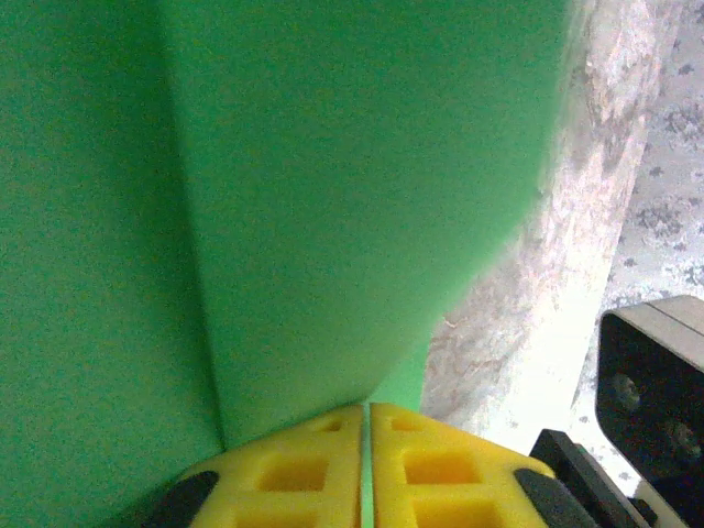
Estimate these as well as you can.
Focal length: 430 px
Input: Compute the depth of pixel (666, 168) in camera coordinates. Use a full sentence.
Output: The z-distance from the camera to pixel (666, 168) is 51.5 cm.
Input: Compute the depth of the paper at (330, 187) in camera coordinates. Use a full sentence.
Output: The z-distance from the camera to the paper at (330, 187) is 6.4 cm.
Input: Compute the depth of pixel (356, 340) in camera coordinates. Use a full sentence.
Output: The z-distance from the camera to pixel (356, 340) is 8.3 cm.
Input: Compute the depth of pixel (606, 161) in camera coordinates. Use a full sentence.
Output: The z-distance from the camera to pixel (606, 161) is 28.6 cm.
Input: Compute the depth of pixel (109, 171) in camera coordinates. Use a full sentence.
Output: The z-distance from the camera to pixel (109, 171) is 4.4 cm.
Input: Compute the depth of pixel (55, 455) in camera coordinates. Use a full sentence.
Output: The z-distance from the camera to pixel (55, 455) is 4.9 cm.
